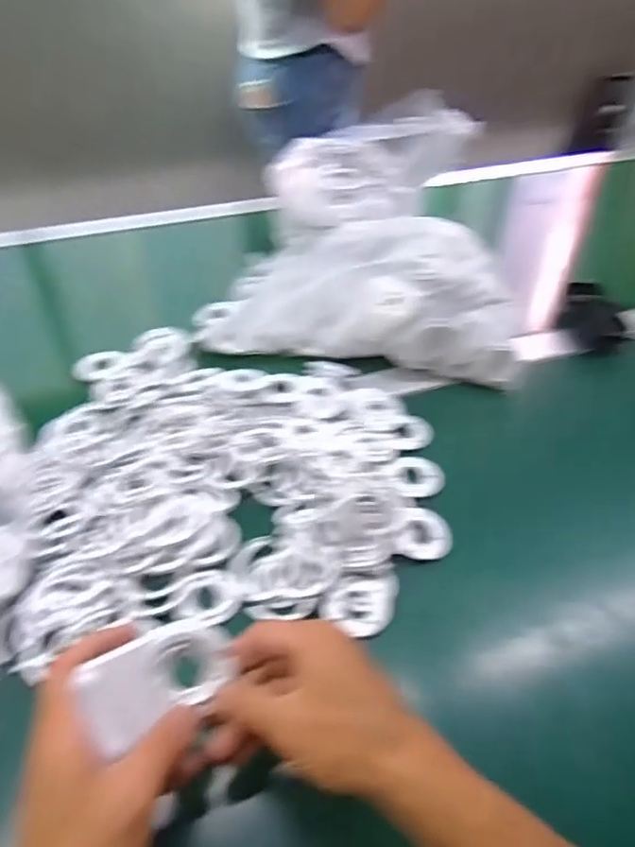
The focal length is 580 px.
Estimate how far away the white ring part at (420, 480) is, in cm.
51.9
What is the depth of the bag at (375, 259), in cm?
67.5
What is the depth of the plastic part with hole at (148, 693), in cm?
33.2
